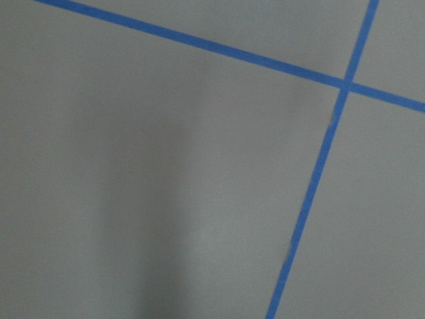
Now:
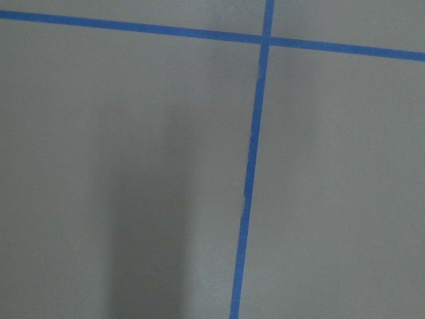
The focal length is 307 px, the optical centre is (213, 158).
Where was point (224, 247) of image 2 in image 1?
[260, 289]
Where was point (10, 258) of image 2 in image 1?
[39, 267]
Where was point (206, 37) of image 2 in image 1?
[283, 70]
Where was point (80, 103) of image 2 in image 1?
[134, 118]
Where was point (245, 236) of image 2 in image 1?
[283, 281]
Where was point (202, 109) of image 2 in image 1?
[264, 148]
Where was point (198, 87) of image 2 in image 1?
[264, 123]
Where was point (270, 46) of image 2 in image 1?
[350, 93]
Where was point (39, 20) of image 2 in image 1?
[99, 14]
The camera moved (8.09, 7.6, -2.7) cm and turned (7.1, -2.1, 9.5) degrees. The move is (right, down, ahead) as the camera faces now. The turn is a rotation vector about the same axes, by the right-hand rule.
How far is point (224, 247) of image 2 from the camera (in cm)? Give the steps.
Same point in image 1: (260, 289)
Lens distortion: small
Without the rotation = (260, 289) rotated by (-7.1, 2.1, -9.5) degrees = (301, 326)
Shift in y = 326 - 247 = 79 px
Pixels from centre = 326 - 158 = 168 px
Depth = (focal length · move down - pixels from centre · move ahead) / shift = (307 · 7.6 - 168 · (-2.7)) / 79 = (2333.2 - (-453.6)) / 79 = 2786.8 / 79 = 35.3 cm
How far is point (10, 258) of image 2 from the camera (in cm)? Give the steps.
Same point in image 1: (39, 267)
Lens distortion: small
Without the rotation = (39, 267) rotated by (-7.1, 2.1, -9.5) degrees = (68, 337)
Shift in y = 337 - 258 = 79 px
Pixels from centre = 337 - 158 = 179 px
Depth = (focal length · move down - pixels from centre · move ahead) / shift = (307 · 7.6 - 179 · (-2.7)) / 79 = (2333.2 - (-483.3)) / 79 = 2816.5 / 79 = 35.7 cm
